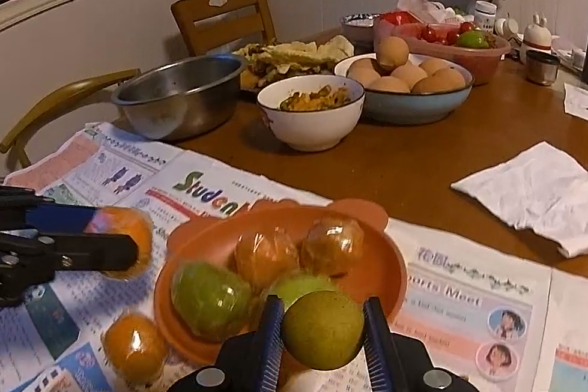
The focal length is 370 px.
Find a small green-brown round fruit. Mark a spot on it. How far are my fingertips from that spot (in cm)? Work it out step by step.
Where the fingertips would meet: at (325, 319), depth ≈ 12.9 cm
Small green-brown round fruit: at (321, 326), depth ≈ 10.5 cm
Forward = object depth - fingertip depth = 10.5 - 12.9 = -2.4 cm
Right of the fingertips ≈ -0.1 cm
Down from the fingertips ≈ -0.5 cm
Distance = √(forward² + right² + down²) = √((-2.4)² + (-0.1)² + (-0.5)²) = 2.5 cm
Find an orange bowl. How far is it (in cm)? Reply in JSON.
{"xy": [378, 275], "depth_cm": 23.3}
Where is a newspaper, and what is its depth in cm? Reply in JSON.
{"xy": [515, 326], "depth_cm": 20.9}
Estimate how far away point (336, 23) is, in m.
1.167
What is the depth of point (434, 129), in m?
0.420
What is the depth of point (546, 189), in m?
0.314
